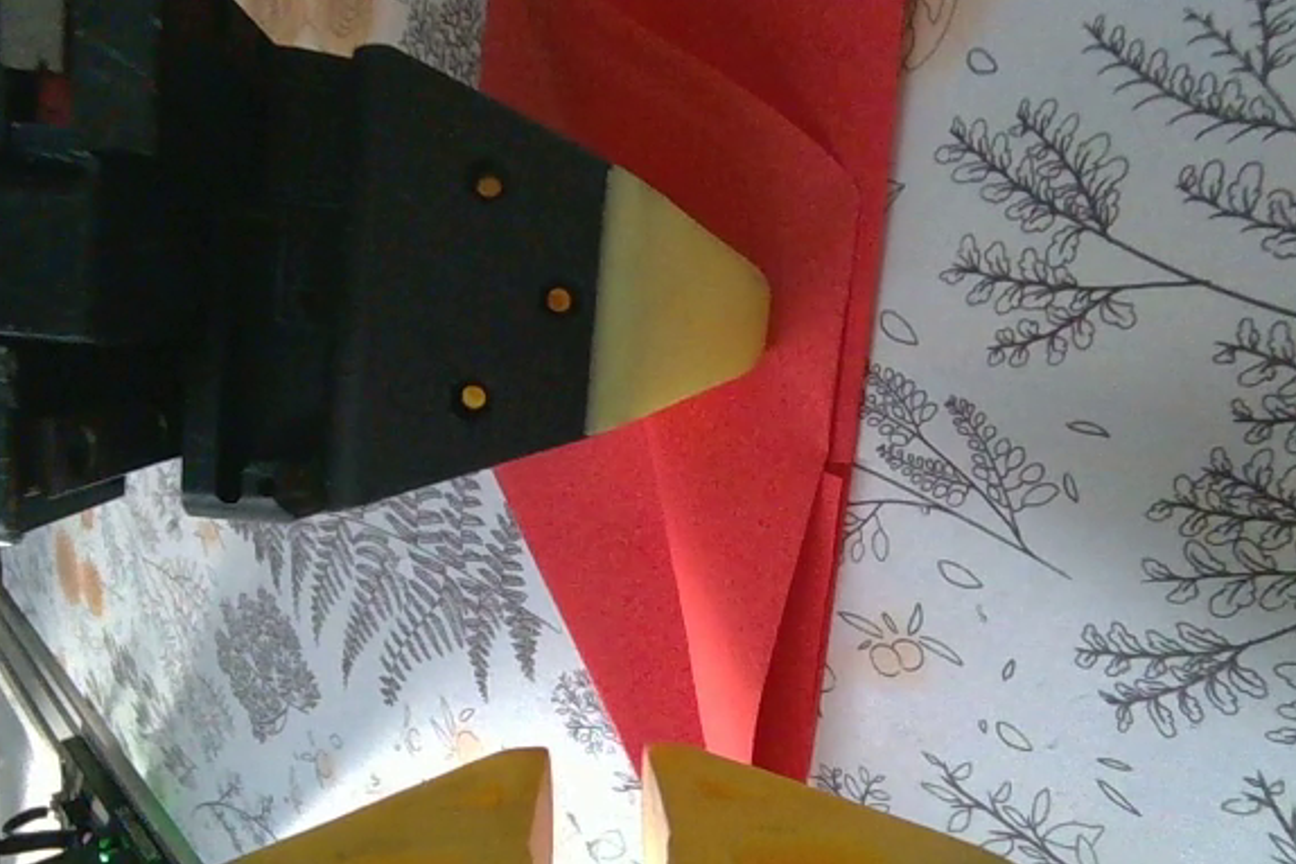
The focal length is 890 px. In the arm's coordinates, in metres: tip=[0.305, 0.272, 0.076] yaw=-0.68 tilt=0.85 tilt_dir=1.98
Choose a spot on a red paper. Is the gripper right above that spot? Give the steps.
Red paper: pixel (719, 53)
Going straight down, the gripper lands at: (881, 652)
Offset right in the picture: about -0.026 m
Offset up in the picture: about 0.097 m
Picture right, in the arm's axes = (cos(yaw), sin(yaw)) = (cos(-0.68), sin(-0.68)) = (0.778, -0.629)
Picture up, in the arm's axes = (-sin(yaw), cos(yaw)) = (0.629, 0.778)
Move = offset right * picture right + offset up * picture up = -0.026 * (0.778, -0.629) + 0.097 * (0.629, 0.778) = (0.041, 0.092) m
Goal = tip + move = (0.305, 0.272) + (0.041, 0.092) = (0.346, 0.364) m
Length of the move = sqrt(0.041^2 + 0.092^2) = 0.101 m
Lined up (within 0.02 m)? 0.101 >= 0.02, so no
